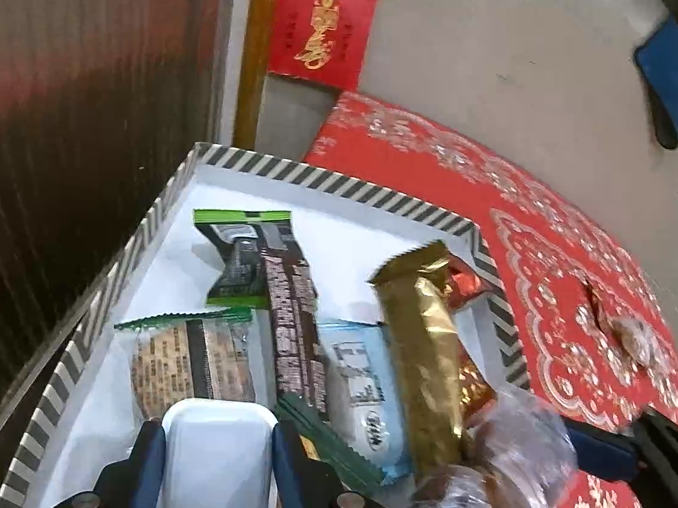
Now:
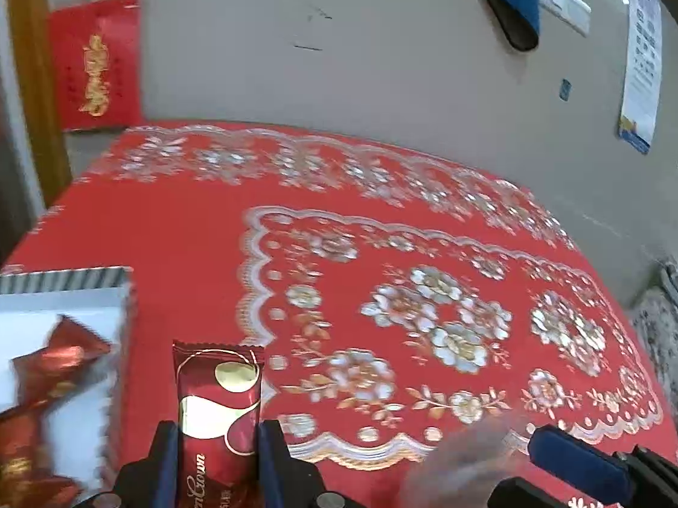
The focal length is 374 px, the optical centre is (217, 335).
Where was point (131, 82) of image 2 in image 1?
[355, 51]
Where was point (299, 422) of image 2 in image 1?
[565, 384]
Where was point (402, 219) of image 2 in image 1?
[576, 257]
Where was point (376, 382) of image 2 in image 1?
[591, 372]
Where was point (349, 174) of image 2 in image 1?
[536, 204]
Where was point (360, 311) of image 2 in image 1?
[575, 318]
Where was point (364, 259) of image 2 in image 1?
[566, 279]
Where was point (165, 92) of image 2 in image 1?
[381, 72]
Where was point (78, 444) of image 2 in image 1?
hidden
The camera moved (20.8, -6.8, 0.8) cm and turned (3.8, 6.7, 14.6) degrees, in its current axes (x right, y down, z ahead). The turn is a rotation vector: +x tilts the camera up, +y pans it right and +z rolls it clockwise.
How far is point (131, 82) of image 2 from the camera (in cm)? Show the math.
In image 1: (355, 51)
Lens distortion: too large to triangulate
Depth ≈ 53.3 cm
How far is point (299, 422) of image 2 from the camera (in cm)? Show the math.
In image 1: (565, 384)
Lens distortion: too large to triangulate
Depth ≈ 22.1 cm
